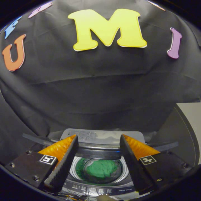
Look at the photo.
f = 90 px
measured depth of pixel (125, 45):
338 millimeters
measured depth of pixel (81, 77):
459 millimeters
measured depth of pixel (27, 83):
450 millimeters
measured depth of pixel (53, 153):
80 millimeters
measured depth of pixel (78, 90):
510 millimeters
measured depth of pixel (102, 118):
677 millimeters
